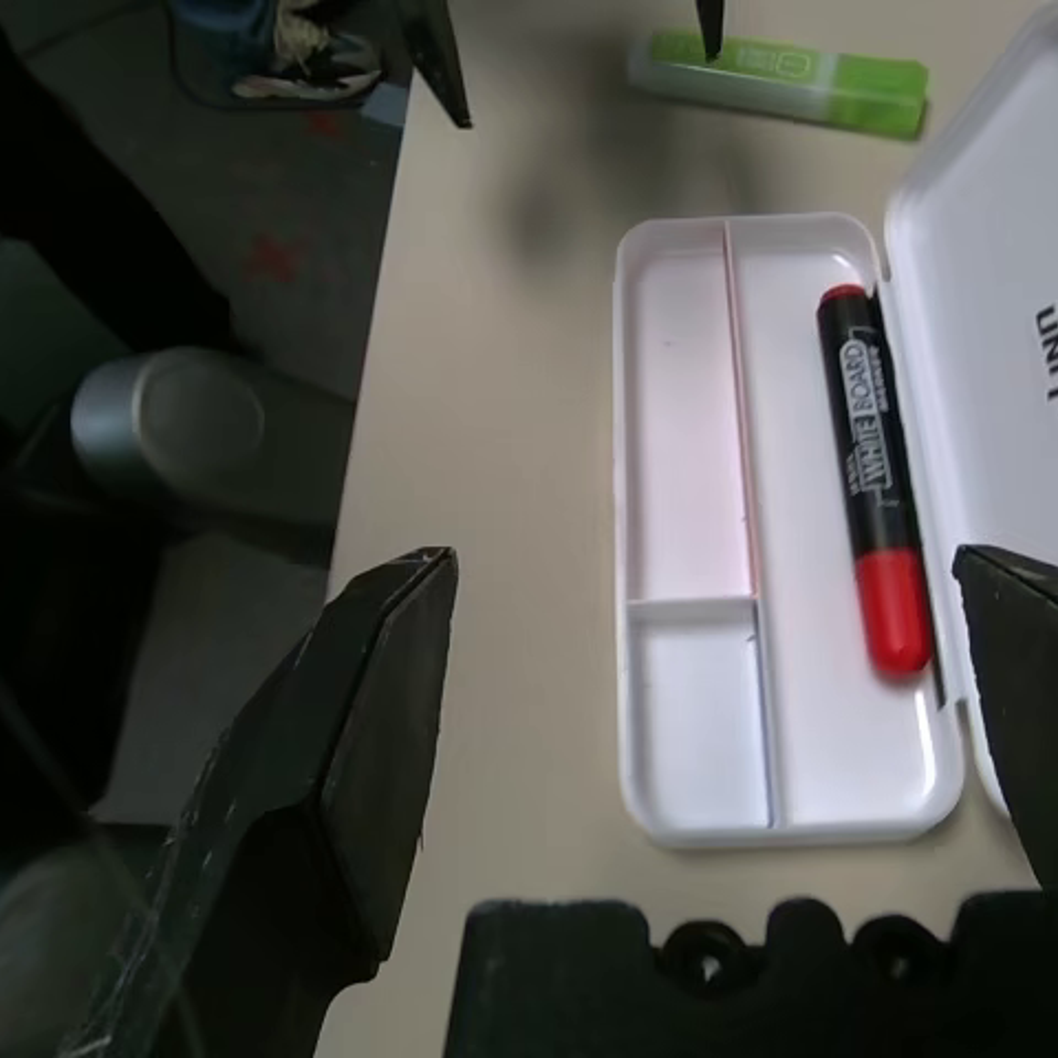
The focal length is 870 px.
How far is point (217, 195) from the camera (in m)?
1.294
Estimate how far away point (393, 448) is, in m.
0.275
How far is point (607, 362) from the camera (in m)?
0.284
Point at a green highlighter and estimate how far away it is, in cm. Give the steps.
Position in the image: (779, 78)
Edges: (628, 62), (927, 103)
Size in pixels = sqrt((927 - 628)**2 + (103 - 62)**2) = 302 px
Actual size ~ 11.2 cm
Distance = focal length * actual size / size in pixels = 870 * 11.2 / 302 = 32.3 cm
